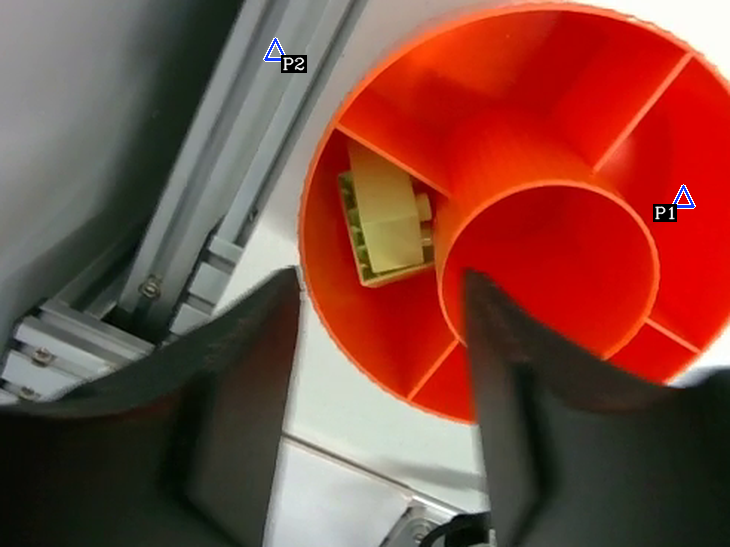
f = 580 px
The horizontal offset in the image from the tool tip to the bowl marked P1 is 0.12 m right.
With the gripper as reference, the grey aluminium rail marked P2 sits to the left.
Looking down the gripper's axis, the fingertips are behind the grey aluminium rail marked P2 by 0.17 m.
